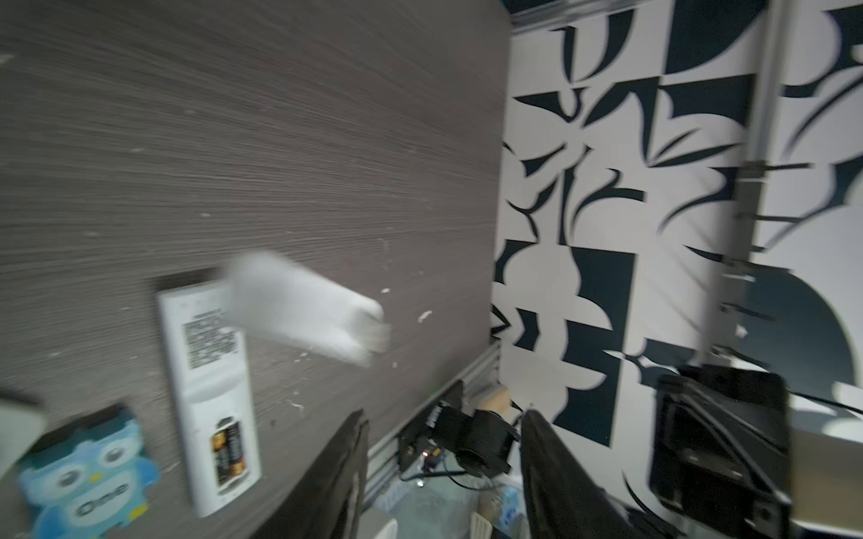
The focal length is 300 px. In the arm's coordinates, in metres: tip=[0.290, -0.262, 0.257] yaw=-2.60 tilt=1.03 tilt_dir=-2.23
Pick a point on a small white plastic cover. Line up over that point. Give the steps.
Small white plastic cover: at (286, 304)
Going straight down, the gripper lands at: (168, 308)
Offset right in the image: about 0.094 m
Offset up in the image: about -0.024 m
Image right, in the arm's axes = (cos(yaw), sin(yaw)) = (cos(-2.60), sin(-2.60)) = (-0.857, -0.516)
Image up, in the arm's axes = (-sin(yaw), cos(yaw)) = (0.516, -0.857)
Move = offset right * image right + offset up * image up = 0.094 * (-0.857, -0.516) + (-0.024) * (0.516, -0.857) = (-0.093, -0.028) m
Target = tip + move = (0.290, -0.262) + (-0.093, -0.028) = (0.197, -0.290) m
Length of the move = sqrt((-0.093)^2 + (-0.028)^2) = 0.097 m
Lined up before the move (within 0.02 m)? 0.097 >= 0.02, so no
